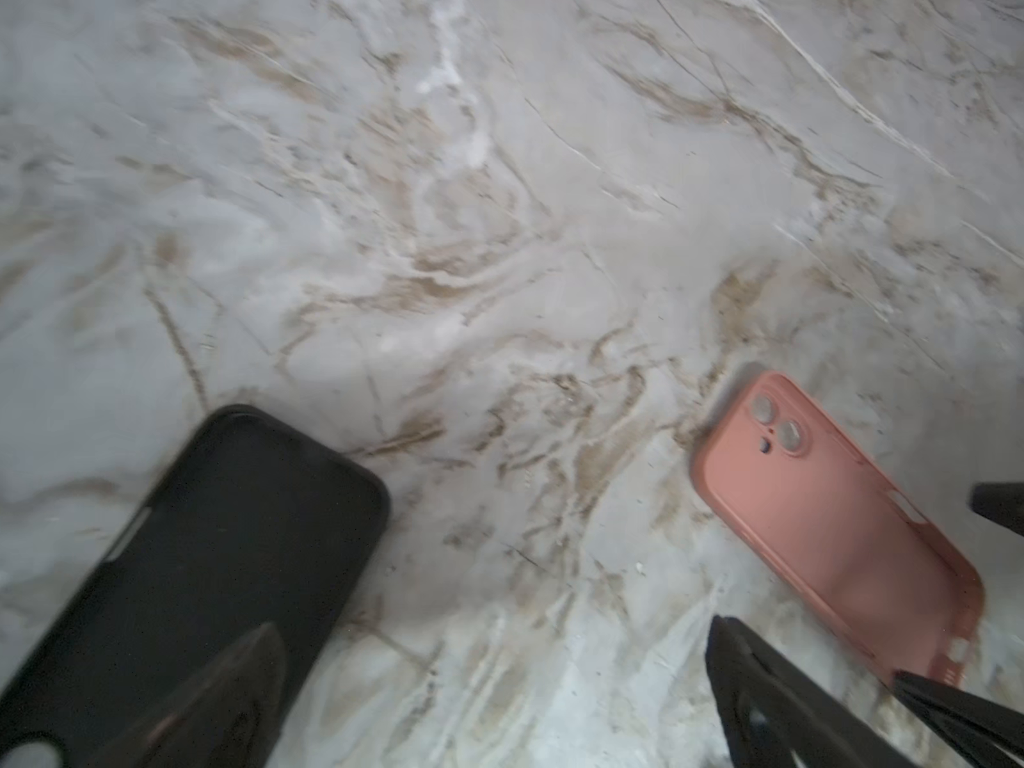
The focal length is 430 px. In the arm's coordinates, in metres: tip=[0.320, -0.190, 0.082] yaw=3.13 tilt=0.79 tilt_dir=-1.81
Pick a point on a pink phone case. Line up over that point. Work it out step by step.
Pink phone case: pixel (792, 486)
Going straight down, the gripper lands at: (448, 608)
Error right in the picture ≈ 0.166 m
Error up in the picture ≈ 0.045 m
Picture right, in the arm's axes = (cos(yaw), sin(yaw)) = (cos(3.13), sin(3.13)) = (-1.000, 0.012)
Picture up, in the arm's axes = (-sin(yaw), cos(yaw)) = (-0.012, -1.000)
Move = error right · picture right + error up · picture up = 0.166 · (-1.000, 0.012) + 0.045 · (-0.012, -1.000) = (-0.167, -0.043) m
Target = tip + move = (0.320, -0.190) + (-0.167, -0.043) = (0.153, -0.233) m
Distance to move = √((-0.167)² + (-0.043)²) = 0.172 m
Lined up before the move (within 0.02 m)? 0.172 ≥ 0.02, so no
